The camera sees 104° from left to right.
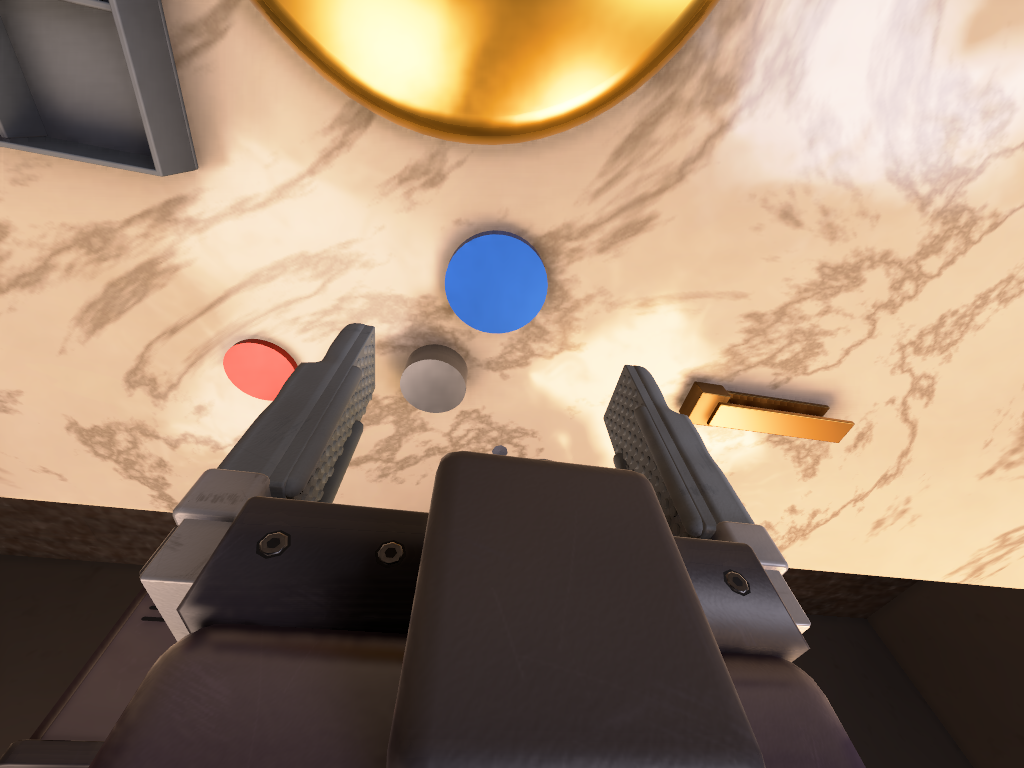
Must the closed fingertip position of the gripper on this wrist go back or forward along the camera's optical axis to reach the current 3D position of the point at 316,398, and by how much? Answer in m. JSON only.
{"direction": "back", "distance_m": 0.053}

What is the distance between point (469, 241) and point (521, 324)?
0.216 feet

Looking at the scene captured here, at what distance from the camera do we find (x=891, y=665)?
195.3 centimetres

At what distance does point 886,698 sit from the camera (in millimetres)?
1819

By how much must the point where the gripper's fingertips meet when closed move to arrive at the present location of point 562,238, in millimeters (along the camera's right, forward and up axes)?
(38, 99, 90)

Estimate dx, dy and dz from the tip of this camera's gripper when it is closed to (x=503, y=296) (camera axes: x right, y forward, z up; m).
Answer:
(0.000, 0.110, 0.055)

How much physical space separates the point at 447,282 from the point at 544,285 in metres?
0.064

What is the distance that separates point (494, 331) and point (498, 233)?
0.066 meters

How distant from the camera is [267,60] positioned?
0.667ft

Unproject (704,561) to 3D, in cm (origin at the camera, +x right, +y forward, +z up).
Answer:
(3.6, 7.4, -3.3)

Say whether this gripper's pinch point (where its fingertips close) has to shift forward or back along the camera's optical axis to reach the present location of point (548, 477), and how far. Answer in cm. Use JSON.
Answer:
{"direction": "back", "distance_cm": 10.4}

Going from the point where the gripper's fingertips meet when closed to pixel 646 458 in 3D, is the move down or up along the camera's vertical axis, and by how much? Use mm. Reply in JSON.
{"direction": "down", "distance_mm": 27}

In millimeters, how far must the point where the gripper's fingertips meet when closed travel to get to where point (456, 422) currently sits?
192

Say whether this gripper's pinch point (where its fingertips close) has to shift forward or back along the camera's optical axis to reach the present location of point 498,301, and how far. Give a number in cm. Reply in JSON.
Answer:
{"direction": "forward", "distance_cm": 11.2}

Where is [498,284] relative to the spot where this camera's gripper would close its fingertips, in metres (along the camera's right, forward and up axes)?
(-0.004, 0.105, 0.062)

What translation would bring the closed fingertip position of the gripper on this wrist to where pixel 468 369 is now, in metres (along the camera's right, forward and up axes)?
(-0.029, 0.153, 0.008)

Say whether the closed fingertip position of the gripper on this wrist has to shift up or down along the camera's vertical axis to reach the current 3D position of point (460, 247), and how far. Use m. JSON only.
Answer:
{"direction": "up", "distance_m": 0.082}

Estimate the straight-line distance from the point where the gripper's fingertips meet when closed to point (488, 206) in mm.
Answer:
137

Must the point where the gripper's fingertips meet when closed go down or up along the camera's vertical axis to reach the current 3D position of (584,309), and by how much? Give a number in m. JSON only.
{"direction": "up", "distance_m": 0.050}

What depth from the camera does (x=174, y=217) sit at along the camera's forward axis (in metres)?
0.244
